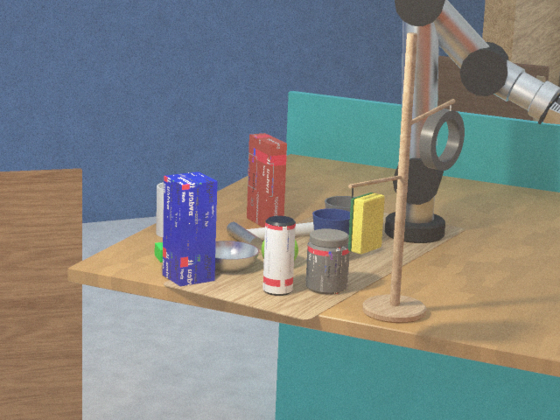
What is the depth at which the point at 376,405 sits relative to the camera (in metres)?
3.540

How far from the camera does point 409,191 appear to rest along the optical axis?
276.6 cm

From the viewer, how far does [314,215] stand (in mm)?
2625

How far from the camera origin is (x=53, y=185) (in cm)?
342.5

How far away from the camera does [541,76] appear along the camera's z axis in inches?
169.81

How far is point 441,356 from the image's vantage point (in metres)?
3.434

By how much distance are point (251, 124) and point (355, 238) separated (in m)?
3.427

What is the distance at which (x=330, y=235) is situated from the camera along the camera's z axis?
8.086 ft

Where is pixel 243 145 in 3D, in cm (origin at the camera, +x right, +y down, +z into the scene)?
(-14.7, -26.1, 564.3)

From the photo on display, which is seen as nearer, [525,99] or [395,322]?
[395,322]

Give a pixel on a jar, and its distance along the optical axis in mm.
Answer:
(327,262), 2448 mm

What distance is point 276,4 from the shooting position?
553.7 centimetres

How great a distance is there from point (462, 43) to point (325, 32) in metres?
2.984

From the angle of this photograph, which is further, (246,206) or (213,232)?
(246,206)

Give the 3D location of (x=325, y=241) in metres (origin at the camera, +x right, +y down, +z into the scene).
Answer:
(0.081, 0.054, 2.441)

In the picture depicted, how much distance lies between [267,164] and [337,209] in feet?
0.695

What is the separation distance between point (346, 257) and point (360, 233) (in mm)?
238

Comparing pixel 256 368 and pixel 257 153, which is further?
pixel 256 368
